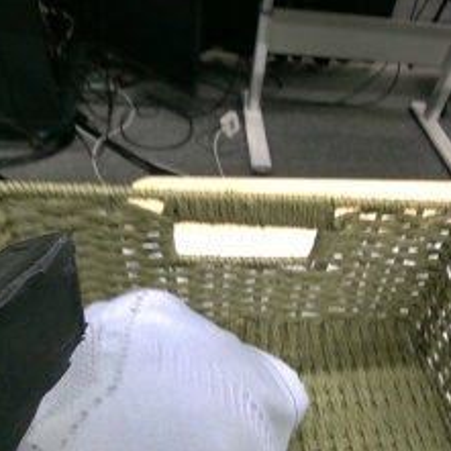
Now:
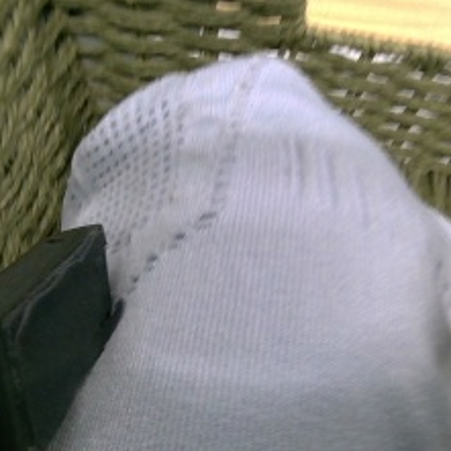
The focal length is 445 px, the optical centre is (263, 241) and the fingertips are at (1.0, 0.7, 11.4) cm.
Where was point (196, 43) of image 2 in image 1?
[113, 271]
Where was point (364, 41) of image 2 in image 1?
[214, 259]
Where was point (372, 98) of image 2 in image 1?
[230, 286]
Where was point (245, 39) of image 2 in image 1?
[142, 265]
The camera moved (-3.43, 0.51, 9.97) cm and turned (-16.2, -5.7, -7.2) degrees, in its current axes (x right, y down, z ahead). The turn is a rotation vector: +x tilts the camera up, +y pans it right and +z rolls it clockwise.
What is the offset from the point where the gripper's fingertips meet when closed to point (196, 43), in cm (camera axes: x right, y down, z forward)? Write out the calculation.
Same point in image 1: (113, 271)
Lens distortion: small
With the camera's turn undone = (113, 271) rotated by (16.2, 5.7, 7.2) degrees = (163, 128)
Shift in y = 128 - 43 = 85 px
Pixels from centre = 128 - 241 = -113 px
Depth = (focal length * move down - pixels from centre * move ahead) / shift = (445 * 0.51 - (-113) * 9.97) / 85 = (226.95 - (-1126.61)) / 85 = 1353.56 / 85 = 15.9 cm
Right of the camera = (x - centre x) * depth / focal length = (196 - 263) * 15.9 / 445 = -2.4 cm
Down from the camera = (y - centre y) * depth / focal length = (43 - 241) * 15.9 / 445 = -7.1 cm
Offset = (right, down, depth) - fingertips = (-2.4, -7.1, 15.9) - (1.0, 0.7, 11.4) = (-3.4, -7.8, 4.5) cm
If I closed now, would that point be between the fingertips? no
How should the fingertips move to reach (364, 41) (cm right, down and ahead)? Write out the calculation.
Same point in image 1: (214, 259)
Lens distortion: small
With the camera's turn undone = (214, 259) rotated by (16.2, 5.7, 7.2) degrees = (264, 128)
Shift in x = 264 - 364 = -100 px
Pixels from centre = 264 - 263 = 1 px
Depth = (focal length * move right - pixels from centre * move ahead) / shift = (445 * (-3.43) - 1 * 9.97) / (-100) = (-1526.35 - 9.97) / (-100) = -1536.32 / (-100) = 15.4 cm
Right of the camera = (x - centre x) * depth / focal length = (364 - 263) * 15.4 / 445 = 3.5 cm
Down from the camera = (y - centre y) * depth / focal length = (41 - 241) * 15.4 / 445 = -6.9 cm
Offset = (right, down, depth) - fingertips = (3.5, -6.9, 15.4) - (1.0, 0.7, 11.4) = (2.5, -7.6, 4.0) cm
If I closed now, would that point be between the fingertips? no
